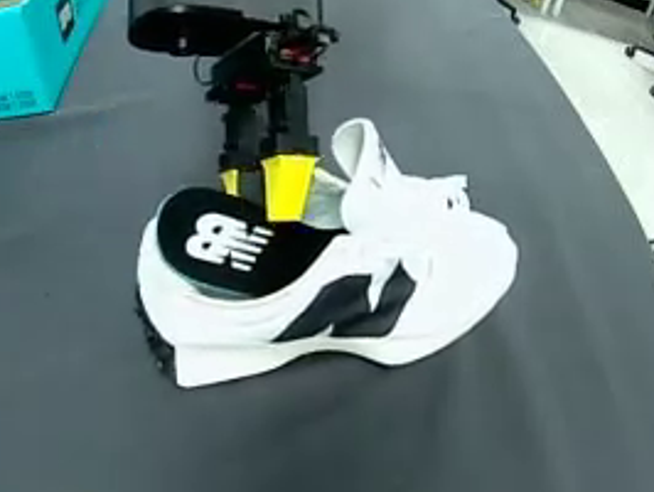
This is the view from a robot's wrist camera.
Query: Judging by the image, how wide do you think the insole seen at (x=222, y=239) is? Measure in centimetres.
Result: 5.5 cm
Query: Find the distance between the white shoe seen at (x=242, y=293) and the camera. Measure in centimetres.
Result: 30.3 cm
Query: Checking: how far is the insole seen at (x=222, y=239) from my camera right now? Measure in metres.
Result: 0.297 m
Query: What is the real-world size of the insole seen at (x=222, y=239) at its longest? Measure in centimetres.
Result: 9.5 cm
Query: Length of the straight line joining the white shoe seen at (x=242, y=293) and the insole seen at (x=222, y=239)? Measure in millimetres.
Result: 34 mm
